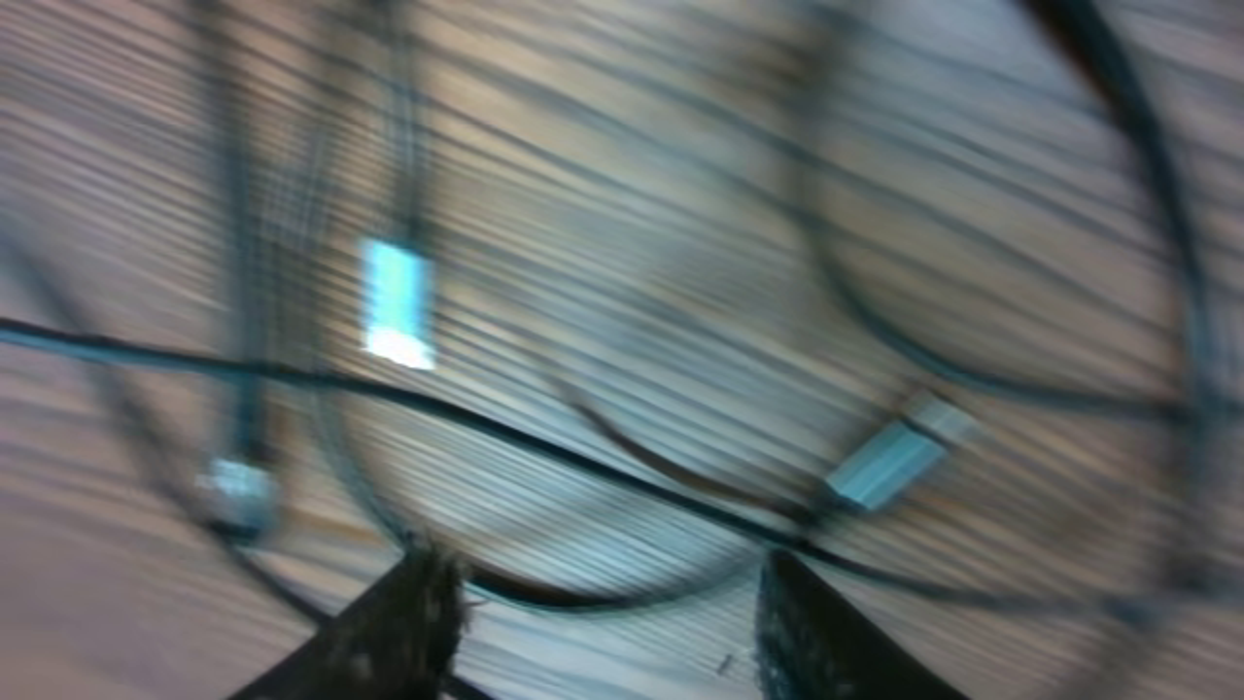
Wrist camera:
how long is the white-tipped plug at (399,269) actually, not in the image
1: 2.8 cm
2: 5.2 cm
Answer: 1
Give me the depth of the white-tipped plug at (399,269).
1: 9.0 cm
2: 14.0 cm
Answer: 2
